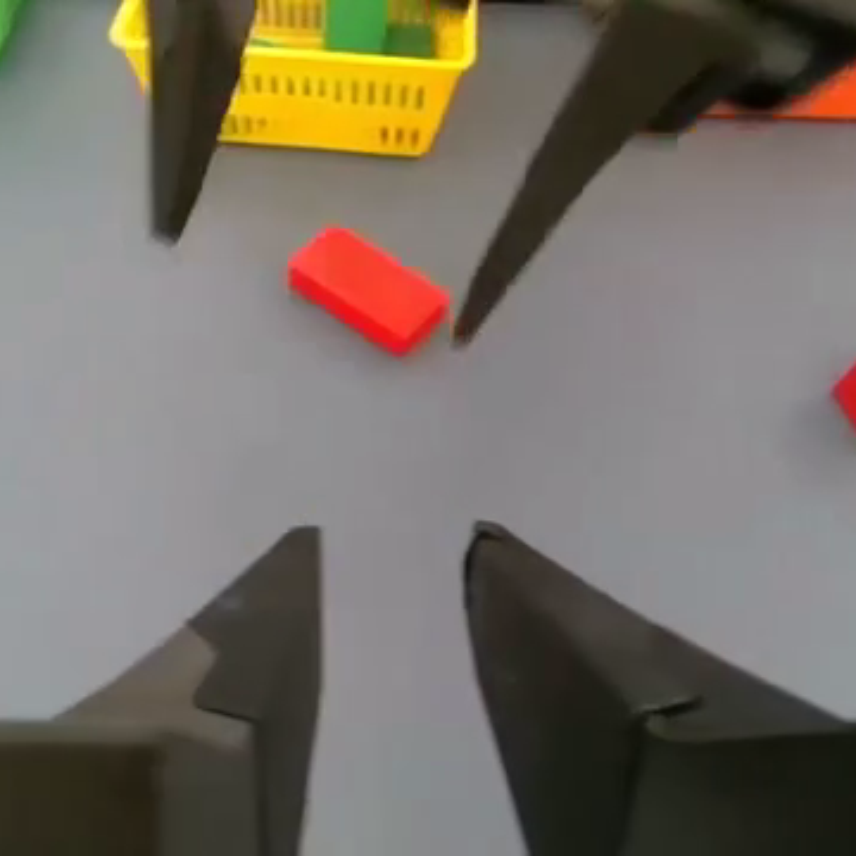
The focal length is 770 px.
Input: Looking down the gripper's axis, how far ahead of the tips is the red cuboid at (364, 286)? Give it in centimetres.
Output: About 21.1 cm
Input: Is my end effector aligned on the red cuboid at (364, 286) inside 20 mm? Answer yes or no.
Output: Yes
